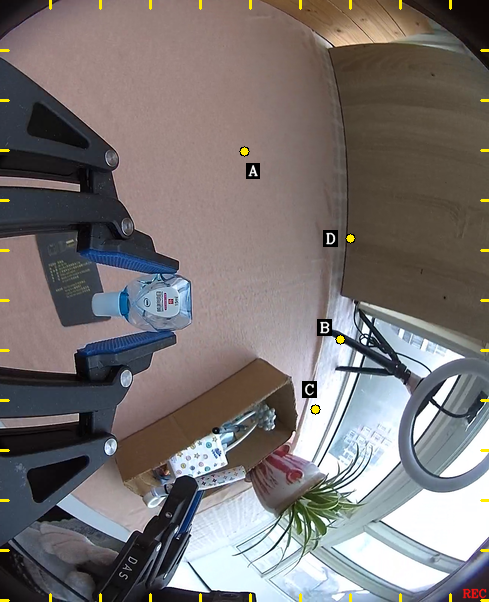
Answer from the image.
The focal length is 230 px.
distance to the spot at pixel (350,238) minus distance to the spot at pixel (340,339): -0.07 meters
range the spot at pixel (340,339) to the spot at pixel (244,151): 0.39 meters
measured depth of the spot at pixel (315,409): 0.57 meters
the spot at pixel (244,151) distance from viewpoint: 0.23 meters
